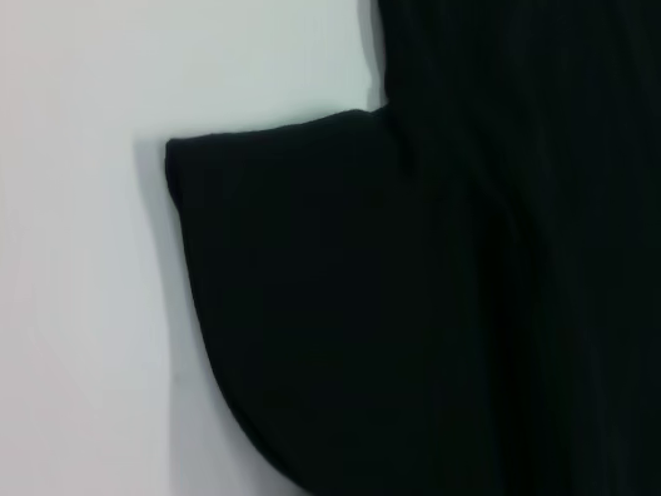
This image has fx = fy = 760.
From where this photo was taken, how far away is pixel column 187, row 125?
I'd estimate 8.4 inches.
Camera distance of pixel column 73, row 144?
The camera is 7.7 inches from pixel column 73, row 144.
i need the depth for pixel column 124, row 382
Depth: 7.2 inches.
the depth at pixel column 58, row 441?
About 6.8 inches.
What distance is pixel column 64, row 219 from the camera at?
Roughly 7.4 inches.
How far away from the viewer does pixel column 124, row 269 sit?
The camera is 7.6 inches from pixel column 124, row 269.
